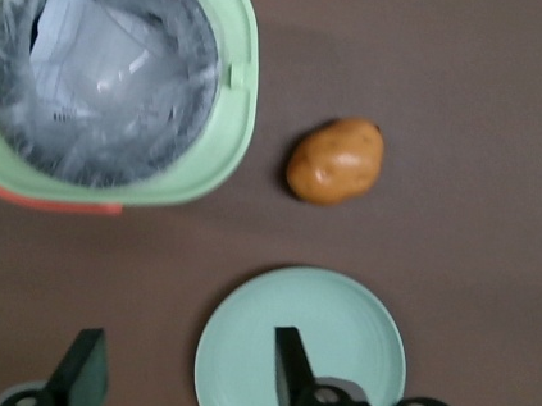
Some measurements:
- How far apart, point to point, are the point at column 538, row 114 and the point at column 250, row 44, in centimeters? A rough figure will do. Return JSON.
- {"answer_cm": 35}
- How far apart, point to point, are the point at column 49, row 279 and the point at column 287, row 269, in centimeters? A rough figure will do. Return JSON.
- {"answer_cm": 23}
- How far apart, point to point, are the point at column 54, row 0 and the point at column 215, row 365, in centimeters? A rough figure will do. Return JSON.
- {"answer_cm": 35}
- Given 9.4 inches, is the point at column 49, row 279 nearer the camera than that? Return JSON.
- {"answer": false}
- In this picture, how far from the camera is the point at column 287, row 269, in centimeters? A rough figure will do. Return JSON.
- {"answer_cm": 48}
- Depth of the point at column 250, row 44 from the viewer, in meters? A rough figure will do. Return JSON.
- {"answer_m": 0.28}
